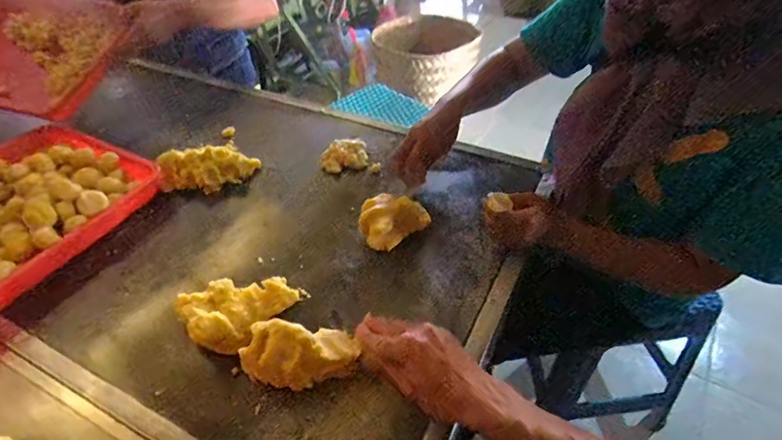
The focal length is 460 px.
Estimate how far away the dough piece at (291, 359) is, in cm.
49.1
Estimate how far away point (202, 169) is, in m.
0.724
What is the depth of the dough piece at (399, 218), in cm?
65.2
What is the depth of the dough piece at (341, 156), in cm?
78.5
